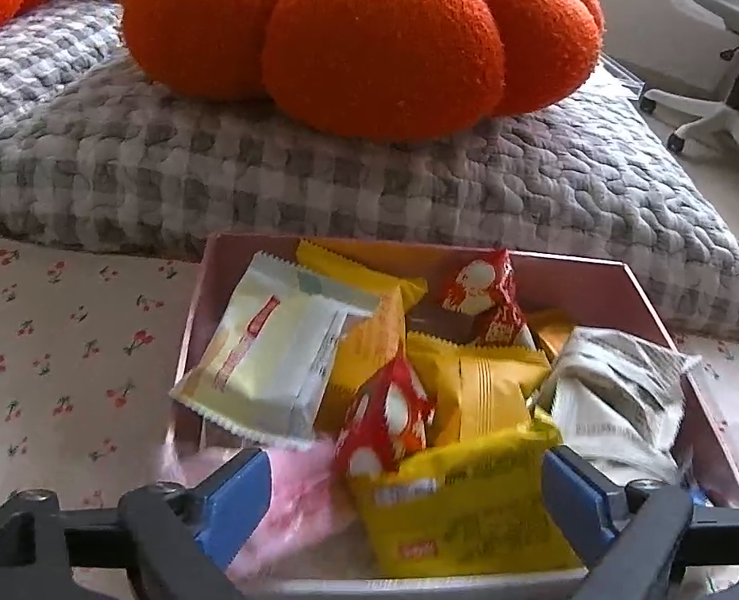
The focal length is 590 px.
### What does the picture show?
A gripper reaches over an open box of colorful wrapped packets on a cherry-print sheet, with a grey checked quilted item and a plush orange cushion behind it.

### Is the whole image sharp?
No, parts of it are blurry, especially near the gripper at the bottom.

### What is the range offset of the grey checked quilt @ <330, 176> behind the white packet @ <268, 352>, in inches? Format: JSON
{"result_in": 5}

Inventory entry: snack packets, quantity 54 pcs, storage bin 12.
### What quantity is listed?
The listed quantity is 54 pcs.

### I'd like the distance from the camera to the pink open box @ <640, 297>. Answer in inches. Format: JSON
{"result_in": 13}

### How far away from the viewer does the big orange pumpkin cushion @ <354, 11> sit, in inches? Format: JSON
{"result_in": 11}

